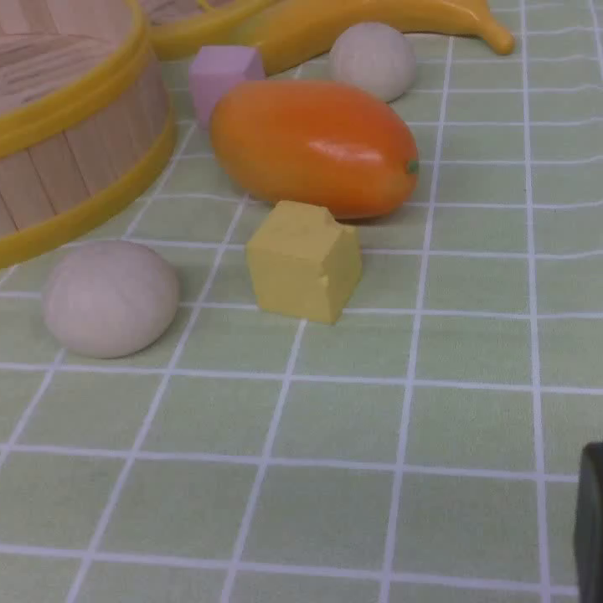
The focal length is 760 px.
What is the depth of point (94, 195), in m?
0.376
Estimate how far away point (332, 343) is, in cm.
31.2
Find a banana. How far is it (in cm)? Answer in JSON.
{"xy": [296, 28], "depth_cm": 48.7}
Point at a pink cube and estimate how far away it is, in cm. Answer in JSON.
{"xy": [225, 65], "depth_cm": 42.3}
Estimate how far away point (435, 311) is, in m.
0.321
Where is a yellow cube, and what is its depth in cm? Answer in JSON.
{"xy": [303, 248], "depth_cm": 30.2}
